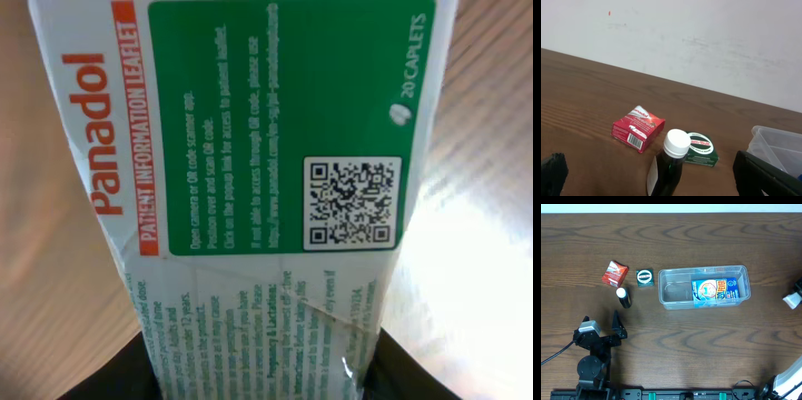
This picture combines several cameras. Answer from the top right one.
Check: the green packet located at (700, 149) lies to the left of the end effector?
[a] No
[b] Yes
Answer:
[a]
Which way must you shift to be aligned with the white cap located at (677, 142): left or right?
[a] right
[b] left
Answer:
[a]
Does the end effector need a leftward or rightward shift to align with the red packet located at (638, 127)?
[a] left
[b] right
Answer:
[a]
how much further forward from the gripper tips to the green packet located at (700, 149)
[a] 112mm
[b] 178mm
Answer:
[b]
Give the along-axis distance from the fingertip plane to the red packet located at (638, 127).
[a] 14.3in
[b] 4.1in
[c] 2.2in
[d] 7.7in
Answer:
[d]
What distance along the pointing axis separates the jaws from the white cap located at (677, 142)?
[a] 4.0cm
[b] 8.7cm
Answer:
[b]
